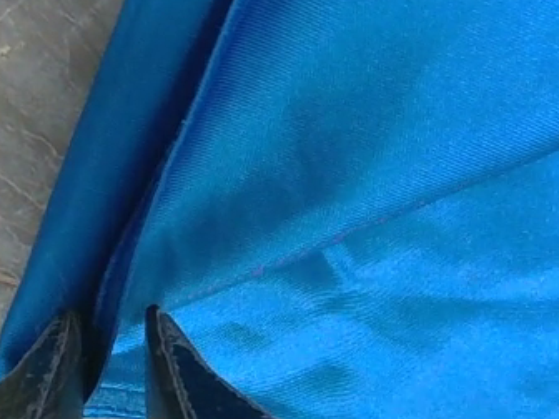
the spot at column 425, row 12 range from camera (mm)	140
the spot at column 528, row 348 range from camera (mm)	203
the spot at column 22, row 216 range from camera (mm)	142
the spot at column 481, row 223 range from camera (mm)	176
